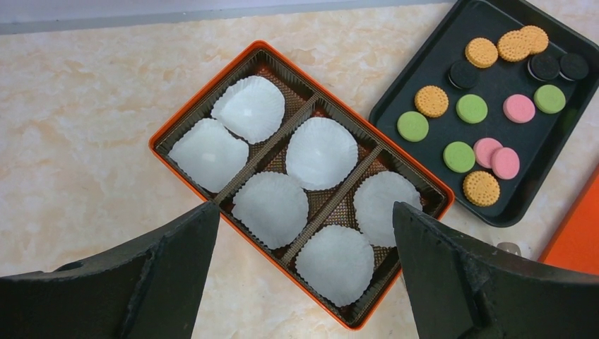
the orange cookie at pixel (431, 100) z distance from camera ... 17 inches
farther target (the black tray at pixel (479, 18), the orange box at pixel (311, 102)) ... the black tray
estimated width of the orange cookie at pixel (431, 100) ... 2 inches
